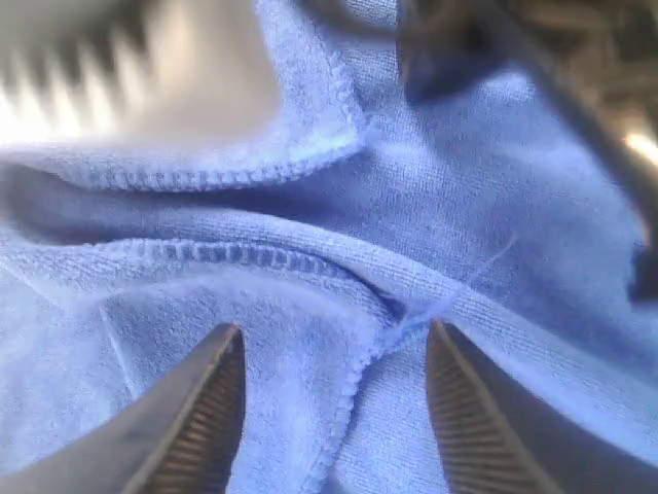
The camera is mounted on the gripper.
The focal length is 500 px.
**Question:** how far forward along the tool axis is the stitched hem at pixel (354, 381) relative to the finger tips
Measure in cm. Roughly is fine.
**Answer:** 4

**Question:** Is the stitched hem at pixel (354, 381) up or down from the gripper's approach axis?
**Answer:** down

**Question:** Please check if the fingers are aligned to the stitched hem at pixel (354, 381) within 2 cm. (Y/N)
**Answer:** N

